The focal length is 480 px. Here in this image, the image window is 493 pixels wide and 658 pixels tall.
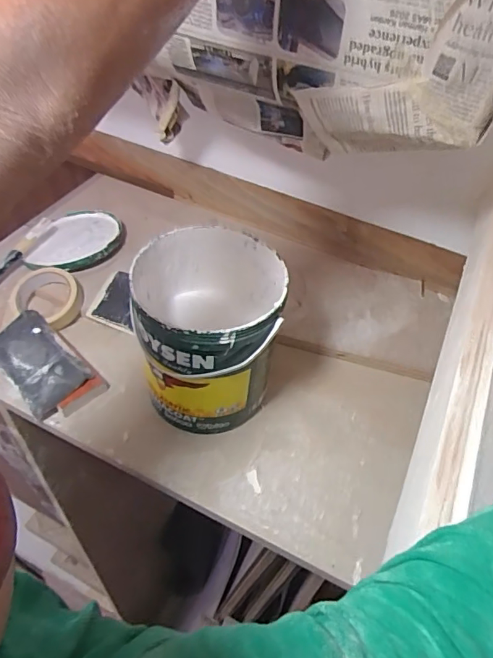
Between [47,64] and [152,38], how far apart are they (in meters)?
0.061

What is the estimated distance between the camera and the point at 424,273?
0.785 m

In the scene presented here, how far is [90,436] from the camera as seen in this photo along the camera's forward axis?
59.1 cm

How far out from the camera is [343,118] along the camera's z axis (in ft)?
1.444

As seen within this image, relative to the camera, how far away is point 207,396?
545 mm

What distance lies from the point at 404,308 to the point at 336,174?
237mm

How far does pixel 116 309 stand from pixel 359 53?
45.1cm

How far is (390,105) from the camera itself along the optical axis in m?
0.407

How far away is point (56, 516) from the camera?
0.911 m

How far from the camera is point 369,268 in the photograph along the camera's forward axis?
81.5 cm

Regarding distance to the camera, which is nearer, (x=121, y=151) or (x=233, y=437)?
(x=233, y=437)

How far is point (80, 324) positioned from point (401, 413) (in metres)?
0.467

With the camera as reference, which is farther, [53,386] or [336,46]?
[53,386]

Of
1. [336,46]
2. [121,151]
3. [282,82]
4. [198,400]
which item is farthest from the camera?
[121,151]

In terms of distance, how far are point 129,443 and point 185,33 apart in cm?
44.5

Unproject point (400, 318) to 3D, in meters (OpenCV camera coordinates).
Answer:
(0.237, -0.017, 0.740)

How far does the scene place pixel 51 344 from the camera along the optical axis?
0.636m

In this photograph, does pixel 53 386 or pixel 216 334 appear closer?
pixel 216 334

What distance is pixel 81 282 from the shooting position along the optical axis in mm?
743

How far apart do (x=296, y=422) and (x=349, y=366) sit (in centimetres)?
12.6

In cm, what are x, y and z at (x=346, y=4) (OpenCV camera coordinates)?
(7.6, -24.7, 36.5)

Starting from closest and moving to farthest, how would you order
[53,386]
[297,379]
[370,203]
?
[53,386] < [297,379] < [370,203]

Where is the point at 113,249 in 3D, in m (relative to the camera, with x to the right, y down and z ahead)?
(-0.209, -0.125, 0.753)
